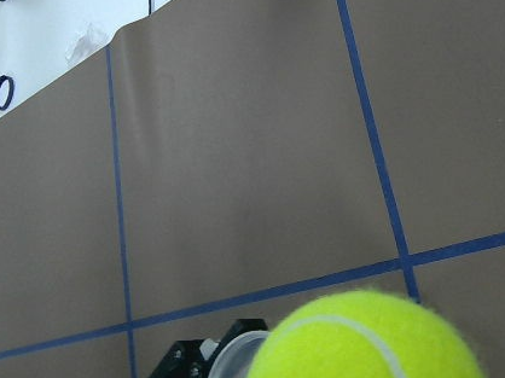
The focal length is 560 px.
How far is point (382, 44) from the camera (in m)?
0.552
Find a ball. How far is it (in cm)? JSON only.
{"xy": [355, 354], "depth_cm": 16.3}
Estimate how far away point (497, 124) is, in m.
0.474
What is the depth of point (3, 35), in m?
1.275
